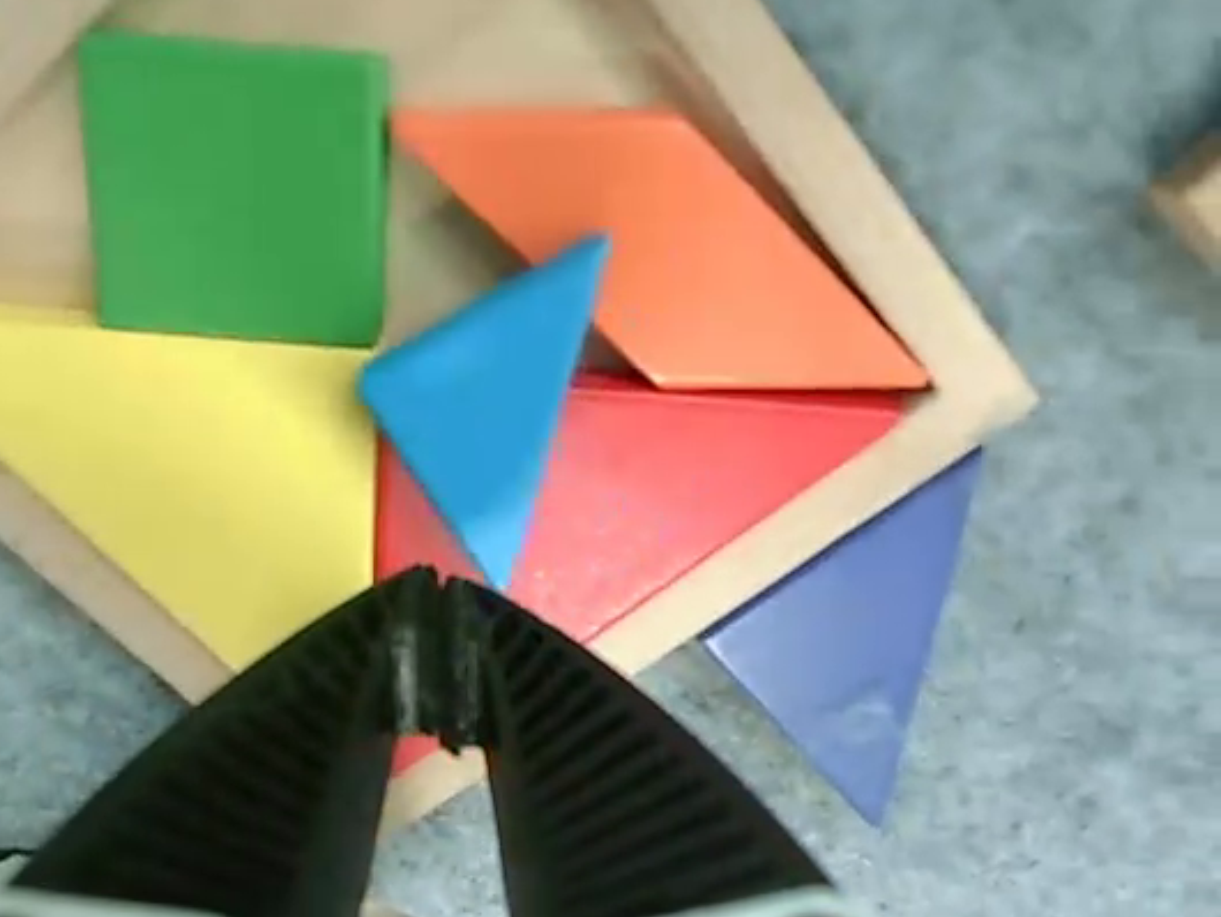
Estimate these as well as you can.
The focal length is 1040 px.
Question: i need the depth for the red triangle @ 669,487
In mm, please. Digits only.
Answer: 138

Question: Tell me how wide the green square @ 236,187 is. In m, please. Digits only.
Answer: 0.036

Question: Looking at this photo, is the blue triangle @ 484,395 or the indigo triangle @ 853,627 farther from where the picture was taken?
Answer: indigo triangle

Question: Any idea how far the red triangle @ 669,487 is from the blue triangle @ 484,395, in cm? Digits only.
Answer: 3.0

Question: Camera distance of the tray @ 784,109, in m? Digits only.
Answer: 0.122

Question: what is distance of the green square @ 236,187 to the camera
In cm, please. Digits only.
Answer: 12.4

